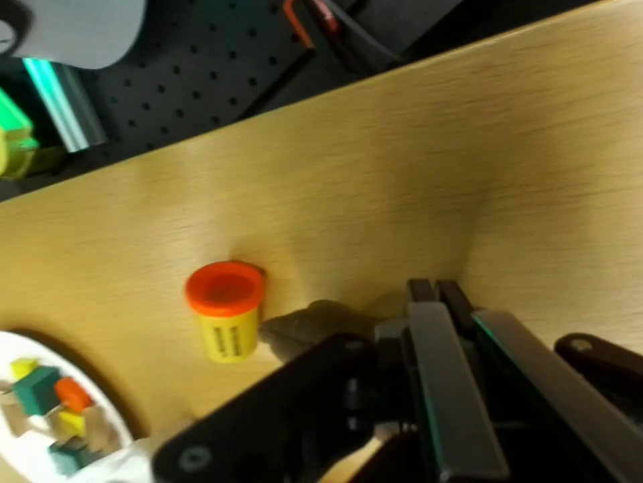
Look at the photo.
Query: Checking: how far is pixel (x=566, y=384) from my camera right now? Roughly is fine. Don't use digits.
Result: Ninety-five millimetres
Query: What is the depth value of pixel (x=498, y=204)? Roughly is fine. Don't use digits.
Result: Two hundred fifty millimetres
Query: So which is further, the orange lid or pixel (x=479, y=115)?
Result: The orange lid
